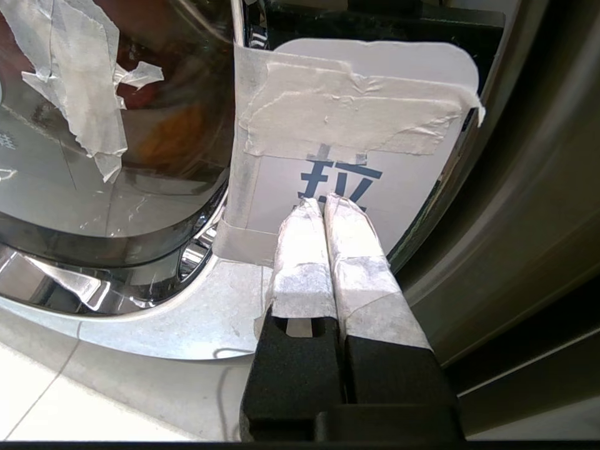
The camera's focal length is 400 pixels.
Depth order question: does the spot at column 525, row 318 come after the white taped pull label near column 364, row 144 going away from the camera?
Yep
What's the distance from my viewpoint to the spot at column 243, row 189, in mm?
151
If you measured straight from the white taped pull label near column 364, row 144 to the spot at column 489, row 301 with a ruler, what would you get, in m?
0.113
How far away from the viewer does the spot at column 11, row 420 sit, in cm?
54.1
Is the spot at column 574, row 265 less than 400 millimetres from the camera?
Yep
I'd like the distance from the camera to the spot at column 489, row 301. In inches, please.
7.7
